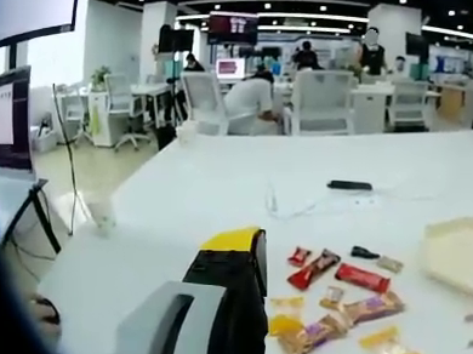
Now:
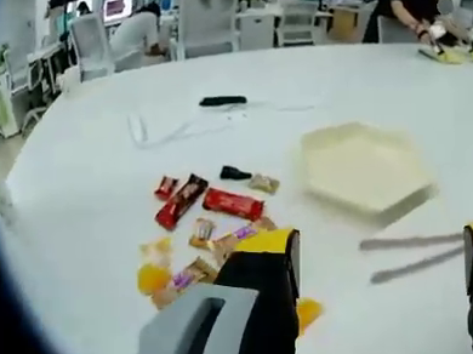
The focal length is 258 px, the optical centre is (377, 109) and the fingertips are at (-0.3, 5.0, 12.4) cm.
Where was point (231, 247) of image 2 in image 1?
[359, 312]
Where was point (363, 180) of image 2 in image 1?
[472, 266]
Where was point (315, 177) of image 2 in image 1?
[433, 261]
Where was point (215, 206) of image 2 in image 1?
[346, 278]
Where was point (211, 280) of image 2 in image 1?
[340, 333]
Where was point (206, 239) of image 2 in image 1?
[337, 302]
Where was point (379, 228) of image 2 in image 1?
out of view
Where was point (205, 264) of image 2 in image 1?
[334, 321]
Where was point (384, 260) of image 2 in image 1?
out of view
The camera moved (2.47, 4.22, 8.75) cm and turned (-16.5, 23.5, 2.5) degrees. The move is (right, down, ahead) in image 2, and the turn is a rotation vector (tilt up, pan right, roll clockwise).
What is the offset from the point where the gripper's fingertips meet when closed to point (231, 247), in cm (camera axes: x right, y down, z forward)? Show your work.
Same point in image 1: (359, 312)
Lens distortion: too large to triangulate
Estimated depth ≈ 21.0 cm
Right of the camera ≈ -15.4 cm
Down from the camera ≈ 14.6 cm
Offset = (right, down, depth) - fingertips = (-15.4, 14.6, 21.0) - (-0.3, 5.0, 12.4) = (-15.1, 9.6, 8.6) cm
Is that point where the fingertips would close? no
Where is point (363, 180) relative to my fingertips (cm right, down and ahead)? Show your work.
Same point in image 1: (472, 266)
Lens distortion: too large to triangulate
Estimated depth ≈ 37.0 cm
Right of the camera ≈ -2.1 cm
Down from the camera ≈ 10.4 cm
Offset = (right, down, depth) - fingertips = (-2.1, 10.4, 37.0) - (-0.3, 5.0, 12.4) = (-1.8, 5.4, 24.6) cm
Is that point where the fingertips would close? no
